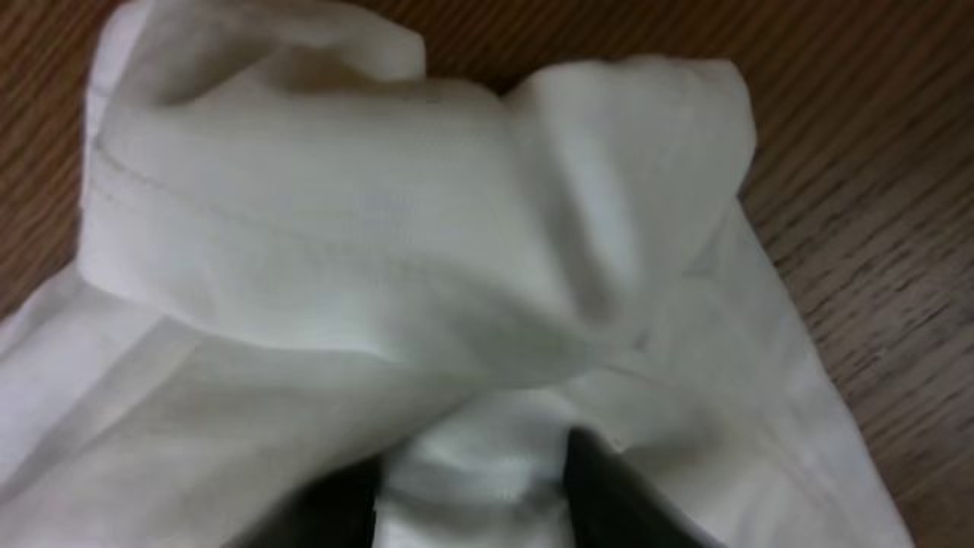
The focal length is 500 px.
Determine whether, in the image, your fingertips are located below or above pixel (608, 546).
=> above
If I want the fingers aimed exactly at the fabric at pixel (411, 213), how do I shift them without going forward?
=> 1.0 centimetres left / 4.9 centimetres up
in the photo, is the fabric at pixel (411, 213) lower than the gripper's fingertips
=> no
